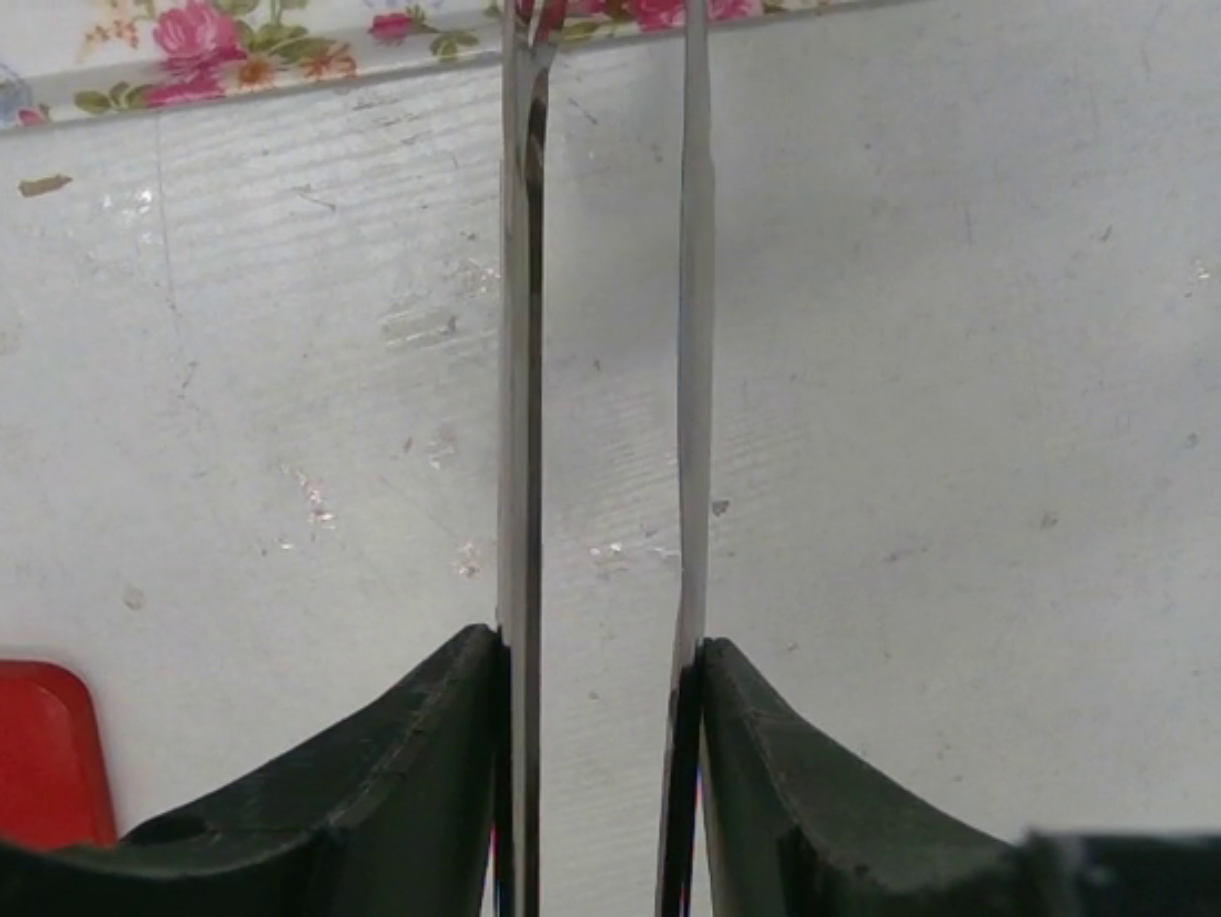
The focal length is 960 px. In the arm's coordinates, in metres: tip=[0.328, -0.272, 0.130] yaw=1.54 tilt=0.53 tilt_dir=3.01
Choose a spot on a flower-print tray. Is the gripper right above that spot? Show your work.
Flower-print tray: pixel (32, 61)
Going straight down, the gripper lands at: (591, 453)
Error right in the picture ≈ -0.125 m
Error up in the picture ≈ 0.095 m
Picture right, in the arm's axes = (cos(yaw), sin(yaw)) = (cos(1.54), sin(1.54)) = (0.031, 1.000)
Picture up, in the arm's axes = (-sin(yaw), cos(yaw)) = (-1.000, 0.031)
Move = error right × picture right + error up × picture up = -0.125 × (0.031, 1.000) + 0.095 × (-1.000, 0.031) = (-0.099, -0.122) m
Goal = tip + move = (0.328, -0.272) + (-0.099, -0.122) = (0.229, -0.394) m
Distance to move = √((-0.099)² + (-0.122)²) = 0.157 m
Lined up (within 0.02 m)? 0.157 ≥ 0.02, so no
